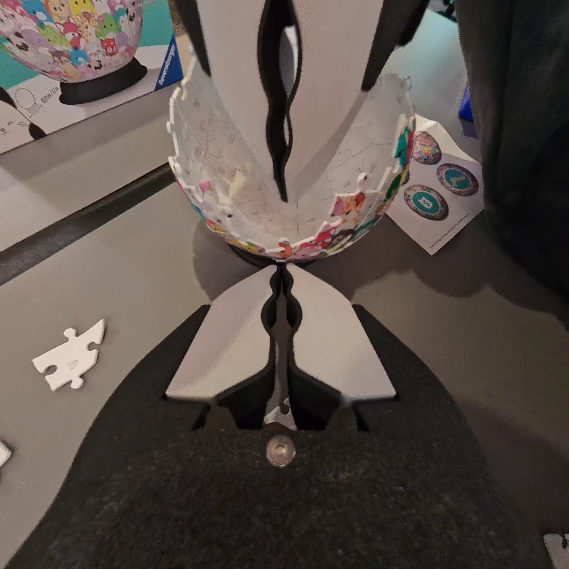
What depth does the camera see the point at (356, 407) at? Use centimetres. 6.1
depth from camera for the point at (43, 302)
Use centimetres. 15.5
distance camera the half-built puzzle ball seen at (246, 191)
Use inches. 6.4
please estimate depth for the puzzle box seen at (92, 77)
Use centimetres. 20.5
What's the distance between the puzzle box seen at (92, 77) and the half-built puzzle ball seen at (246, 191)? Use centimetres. 18.5
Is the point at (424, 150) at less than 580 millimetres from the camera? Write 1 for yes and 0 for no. 1
